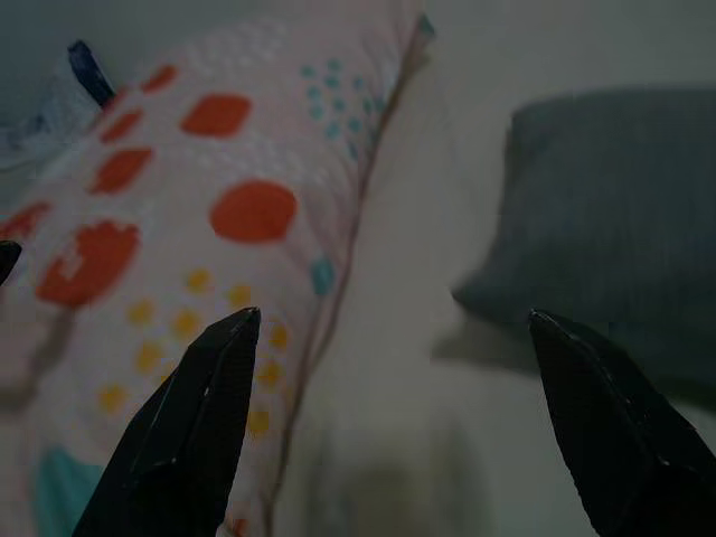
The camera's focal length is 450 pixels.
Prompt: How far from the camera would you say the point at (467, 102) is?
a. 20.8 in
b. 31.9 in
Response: a.

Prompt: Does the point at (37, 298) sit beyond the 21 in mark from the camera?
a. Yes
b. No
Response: b.

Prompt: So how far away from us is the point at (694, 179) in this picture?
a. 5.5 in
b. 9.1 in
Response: b.

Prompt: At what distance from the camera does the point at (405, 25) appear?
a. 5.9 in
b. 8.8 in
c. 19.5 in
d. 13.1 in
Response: c.

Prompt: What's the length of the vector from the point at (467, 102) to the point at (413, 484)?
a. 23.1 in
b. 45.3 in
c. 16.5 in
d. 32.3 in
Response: c.

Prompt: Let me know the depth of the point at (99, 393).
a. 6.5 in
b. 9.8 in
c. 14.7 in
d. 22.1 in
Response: b.

